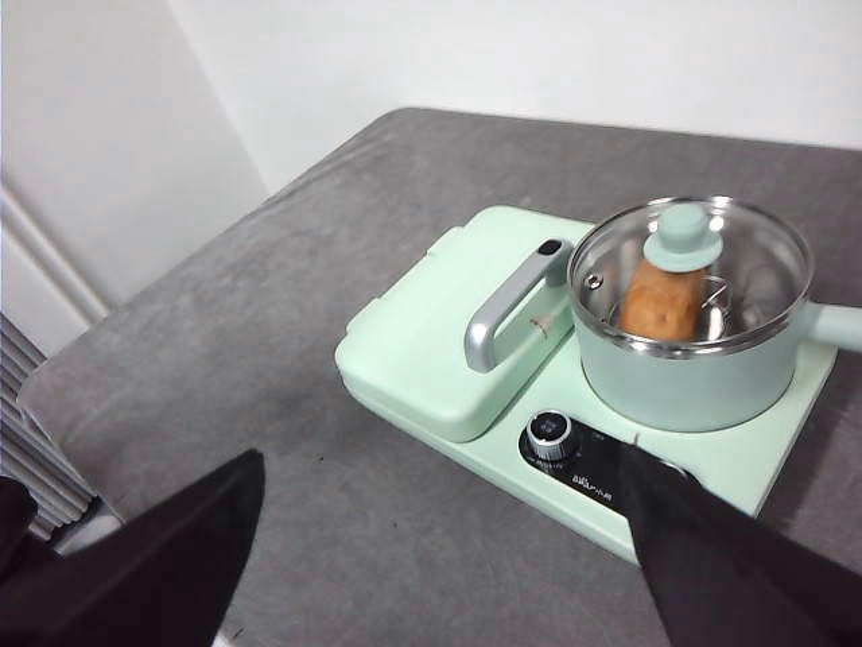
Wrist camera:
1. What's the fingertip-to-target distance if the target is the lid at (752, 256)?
39.2 cm, roughly.
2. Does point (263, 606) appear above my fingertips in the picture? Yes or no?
No.
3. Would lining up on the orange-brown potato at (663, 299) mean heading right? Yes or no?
yes
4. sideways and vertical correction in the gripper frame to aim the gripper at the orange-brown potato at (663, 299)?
Go 15.1 cm to the right and 6.4 cm down.
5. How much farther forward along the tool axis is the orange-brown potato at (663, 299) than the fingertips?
It's 28.8 cm.
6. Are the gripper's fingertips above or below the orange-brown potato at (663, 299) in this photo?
The gripper's fingertips appear below the orange-brown potato at (663, 299) in the photo.
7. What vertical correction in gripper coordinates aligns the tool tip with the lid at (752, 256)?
The TCP, moving up or down in the gripper's frame to center on the lid at (752, 256), needs to go 4.3 cm down.
